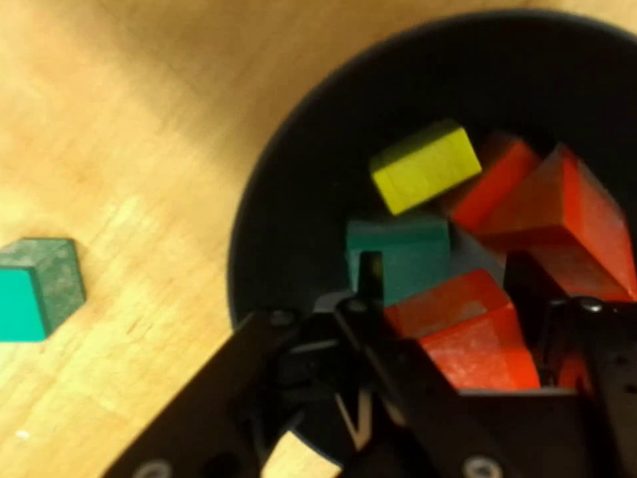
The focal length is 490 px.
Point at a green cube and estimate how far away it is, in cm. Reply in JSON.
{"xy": [24, 279], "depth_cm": 18.7}
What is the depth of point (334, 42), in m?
0.189
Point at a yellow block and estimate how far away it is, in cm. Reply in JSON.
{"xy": [428, 163], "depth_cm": 17.5}
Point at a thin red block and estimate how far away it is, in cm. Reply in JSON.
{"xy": [508, 157], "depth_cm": 17.9}
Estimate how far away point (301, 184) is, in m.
0.175
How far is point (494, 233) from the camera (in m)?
0.172
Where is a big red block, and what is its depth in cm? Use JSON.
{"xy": [558, 220], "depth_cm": 15.1}
